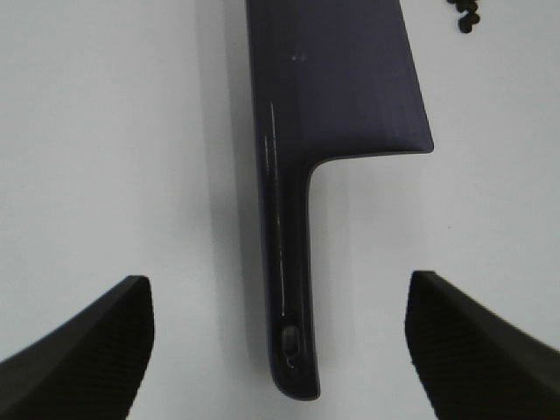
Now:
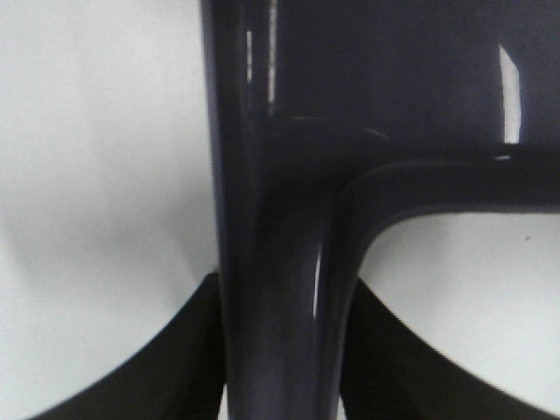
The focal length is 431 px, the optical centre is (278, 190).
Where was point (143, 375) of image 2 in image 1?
on the gripper
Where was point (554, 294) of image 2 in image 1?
[443, 253]
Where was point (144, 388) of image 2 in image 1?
on the gripper
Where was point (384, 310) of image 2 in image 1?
on the gripper
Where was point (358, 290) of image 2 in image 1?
on the gripper
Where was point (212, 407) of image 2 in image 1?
on the gripper
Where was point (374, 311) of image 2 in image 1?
on the gripper
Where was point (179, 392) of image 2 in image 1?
on the gripper
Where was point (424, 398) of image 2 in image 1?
on the gripper
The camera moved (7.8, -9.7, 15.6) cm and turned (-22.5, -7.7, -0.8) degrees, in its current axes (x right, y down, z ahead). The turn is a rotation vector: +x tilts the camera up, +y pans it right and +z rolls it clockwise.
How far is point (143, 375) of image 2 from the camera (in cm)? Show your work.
In image 1: it moves with the camera, so can't triangulate
Depth ≈ 7.2 cm
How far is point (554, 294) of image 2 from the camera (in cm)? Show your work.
In image 1: (443, 253)
Lens distortion: small
Corrected for the turn = (443, 253) rotated by (22.5, 7.7, 0.8) degrees = (518, 82)
Parallax in y = 82 - 294 = -212 px
Pixels from centre = 82 - 190 = -108 px
Depth = (focal length · move down - pixels from centre · move ahead) / parallax = (431 · (-9.7) - (-108) · 15.6) / (-212) = (-4180.7 - (-1684.8)) / (-212) = -2495.9 / (-212) = 11.8 cm
